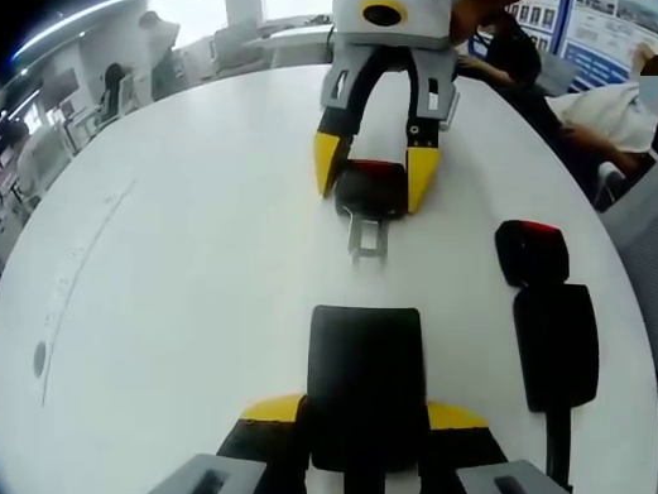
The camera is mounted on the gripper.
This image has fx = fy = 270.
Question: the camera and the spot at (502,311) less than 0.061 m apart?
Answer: nope

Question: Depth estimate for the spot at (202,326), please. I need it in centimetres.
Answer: 14.9 cm

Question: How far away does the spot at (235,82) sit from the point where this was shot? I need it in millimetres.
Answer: 539 mm

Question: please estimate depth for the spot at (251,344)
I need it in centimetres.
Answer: 14.0 cm

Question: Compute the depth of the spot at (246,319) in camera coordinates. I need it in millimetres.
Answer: 151 mm

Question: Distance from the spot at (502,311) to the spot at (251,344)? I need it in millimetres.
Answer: 154 mm

